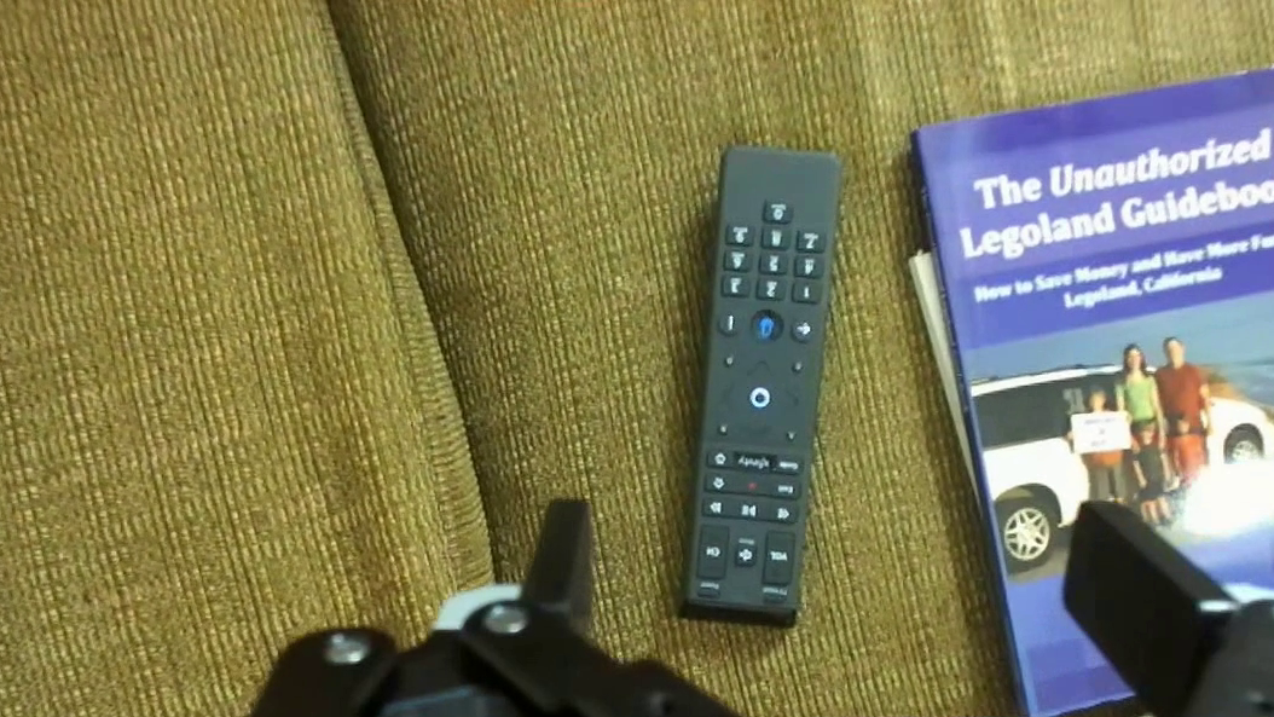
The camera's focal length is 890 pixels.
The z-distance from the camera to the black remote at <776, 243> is 33.1 cm.
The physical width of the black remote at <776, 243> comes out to 4.3 cm.
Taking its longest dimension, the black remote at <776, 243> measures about 17.9 cm.
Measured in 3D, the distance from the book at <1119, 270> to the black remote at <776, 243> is 14.0 cm.
